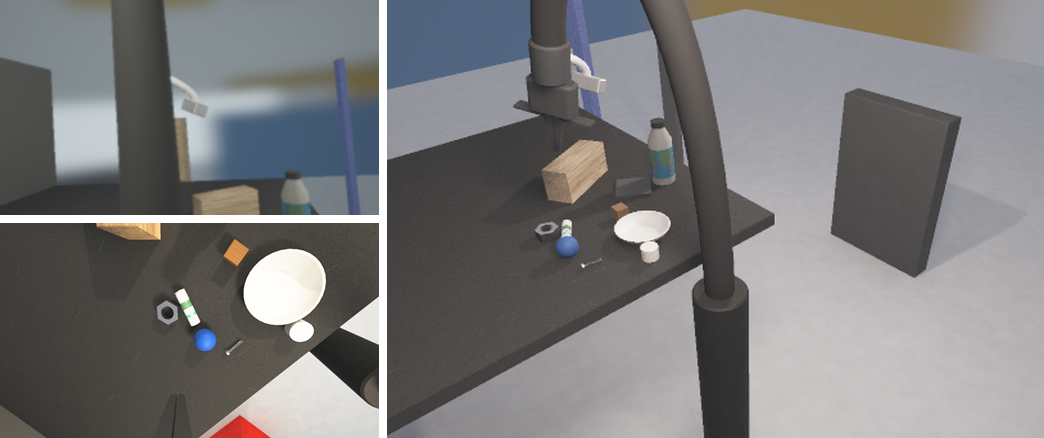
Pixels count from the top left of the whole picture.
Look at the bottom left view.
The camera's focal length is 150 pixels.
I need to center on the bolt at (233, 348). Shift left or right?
Right.

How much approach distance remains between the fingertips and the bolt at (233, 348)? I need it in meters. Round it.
0.17 m.

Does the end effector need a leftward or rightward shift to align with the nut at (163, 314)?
Left.

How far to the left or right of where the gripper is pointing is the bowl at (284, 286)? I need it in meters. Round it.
Right 0.15 m.

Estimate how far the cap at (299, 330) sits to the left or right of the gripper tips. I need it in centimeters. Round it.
Right 17 cm.

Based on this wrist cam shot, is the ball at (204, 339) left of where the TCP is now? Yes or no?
No.

